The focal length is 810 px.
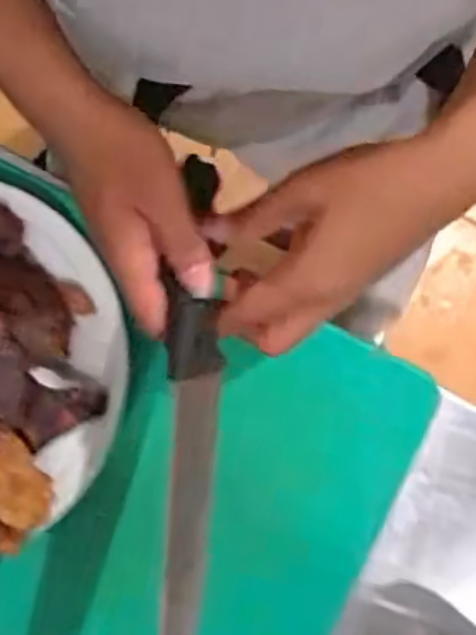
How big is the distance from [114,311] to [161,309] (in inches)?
3.03

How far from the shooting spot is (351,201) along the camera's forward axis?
37.4 centimetres

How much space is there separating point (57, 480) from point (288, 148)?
28.7 centimetres

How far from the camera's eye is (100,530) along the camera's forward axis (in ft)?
1.580

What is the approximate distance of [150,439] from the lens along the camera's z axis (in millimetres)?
485

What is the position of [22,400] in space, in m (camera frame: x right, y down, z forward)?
(-0.116, 0.045, 0.428)

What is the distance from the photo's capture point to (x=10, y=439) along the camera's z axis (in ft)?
1.430

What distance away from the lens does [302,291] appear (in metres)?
0.394

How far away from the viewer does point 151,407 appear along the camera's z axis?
1.590 ft

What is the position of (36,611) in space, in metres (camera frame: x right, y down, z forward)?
(-0.121, 0.175, 0.480)

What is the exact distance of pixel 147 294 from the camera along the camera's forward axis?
0.399 metres

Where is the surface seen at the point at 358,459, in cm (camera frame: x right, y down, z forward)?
(7.0, 8.4, 49.5)

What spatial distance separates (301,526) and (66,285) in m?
0.201

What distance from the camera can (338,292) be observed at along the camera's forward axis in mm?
392

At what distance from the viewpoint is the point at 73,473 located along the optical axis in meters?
0.454
